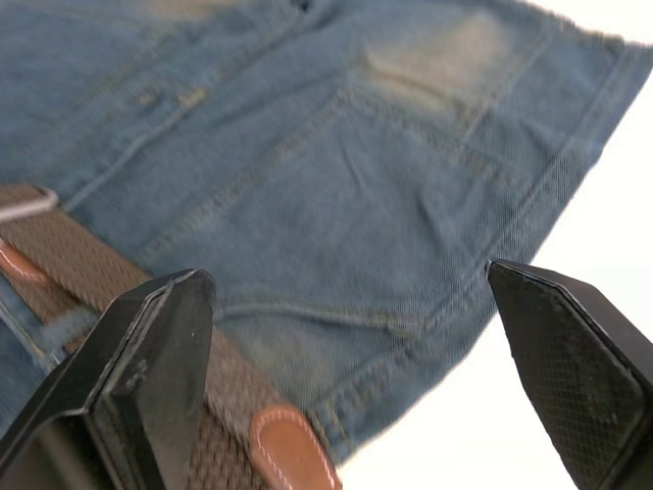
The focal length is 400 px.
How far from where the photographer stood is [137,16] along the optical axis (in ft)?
1.195

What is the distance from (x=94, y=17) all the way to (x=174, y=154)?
0.210 metres

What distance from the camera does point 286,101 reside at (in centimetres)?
29.2

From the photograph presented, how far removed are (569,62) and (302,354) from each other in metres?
0.327

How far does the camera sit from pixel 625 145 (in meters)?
0.281

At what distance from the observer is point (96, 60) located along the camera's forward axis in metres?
0.331

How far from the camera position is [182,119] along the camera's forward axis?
0.280 metres

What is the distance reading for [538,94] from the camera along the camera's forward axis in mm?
305

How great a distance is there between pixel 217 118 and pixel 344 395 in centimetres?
20.3

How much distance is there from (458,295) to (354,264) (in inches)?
2.30

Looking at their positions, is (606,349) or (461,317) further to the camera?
(461,317)

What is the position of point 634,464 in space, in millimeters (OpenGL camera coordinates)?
(47, -34, -60)

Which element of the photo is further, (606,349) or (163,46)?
(163,46)

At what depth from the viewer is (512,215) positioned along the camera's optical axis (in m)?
0.242

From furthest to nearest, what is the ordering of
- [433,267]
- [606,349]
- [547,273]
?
[433,267]
[547,273]
[606,349]

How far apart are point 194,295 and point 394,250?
16.1 centimetres

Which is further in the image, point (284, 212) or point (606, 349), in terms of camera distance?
point (284, 212)

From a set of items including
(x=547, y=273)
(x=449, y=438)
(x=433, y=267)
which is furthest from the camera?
(x=433, y=267)

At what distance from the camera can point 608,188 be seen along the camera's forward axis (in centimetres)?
26.0

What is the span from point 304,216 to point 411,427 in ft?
0.421

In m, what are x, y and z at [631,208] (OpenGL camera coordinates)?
(0.194, 0.021, -0.251)

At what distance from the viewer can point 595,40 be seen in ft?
1.136

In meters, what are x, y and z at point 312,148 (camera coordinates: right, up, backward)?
(-0.008, 0.063, -0.273)
